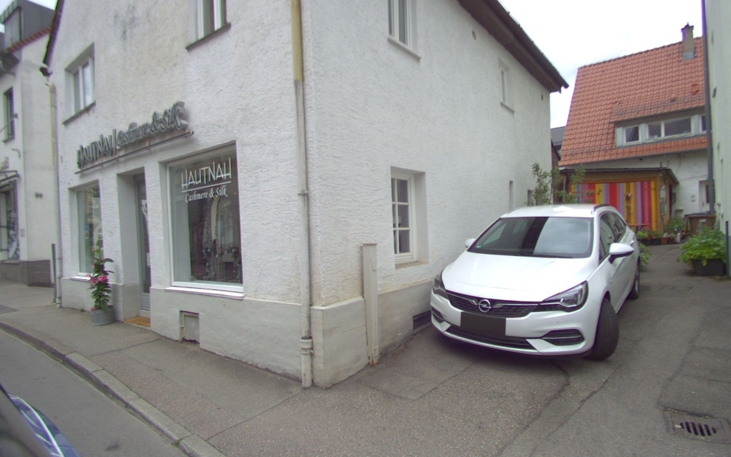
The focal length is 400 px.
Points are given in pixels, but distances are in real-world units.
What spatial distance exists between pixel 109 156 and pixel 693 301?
8789mm

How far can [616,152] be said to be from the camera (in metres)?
17.5

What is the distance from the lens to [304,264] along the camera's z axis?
11.7 feet

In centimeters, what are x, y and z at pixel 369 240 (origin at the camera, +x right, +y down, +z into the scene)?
(4, 12, 395)

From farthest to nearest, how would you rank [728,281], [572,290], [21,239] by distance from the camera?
[21,239] > [728,281] > [572,290]

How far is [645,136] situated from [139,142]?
758 inches

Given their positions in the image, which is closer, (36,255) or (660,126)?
(36,255)

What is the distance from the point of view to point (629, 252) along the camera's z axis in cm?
493

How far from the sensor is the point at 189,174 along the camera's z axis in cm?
500

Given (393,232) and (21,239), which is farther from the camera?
(21,239)

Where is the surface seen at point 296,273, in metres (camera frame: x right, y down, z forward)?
(-1.65, 1.06, 9.54)

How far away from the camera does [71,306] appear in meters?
7.50

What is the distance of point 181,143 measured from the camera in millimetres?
4883

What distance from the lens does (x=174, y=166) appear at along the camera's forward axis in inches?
216

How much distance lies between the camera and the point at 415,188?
5.29 meters

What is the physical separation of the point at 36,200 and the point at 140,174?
982 centimetres

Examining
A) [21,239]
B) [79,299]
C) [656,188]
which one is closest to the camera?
[79,299]

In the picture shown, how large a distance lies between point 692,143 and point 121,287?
19716 millimetres

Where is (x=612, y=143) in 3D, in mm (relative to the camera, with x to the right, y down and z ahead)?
(11075, -3699, 17944)

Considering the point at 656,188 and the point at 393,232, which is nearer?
the point at 393,232

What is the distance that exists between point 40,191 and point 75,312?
8.50 m

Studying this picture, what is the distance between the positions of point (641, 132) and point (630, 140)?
191cm

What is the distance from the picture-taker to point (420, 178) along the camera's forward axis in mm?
5270
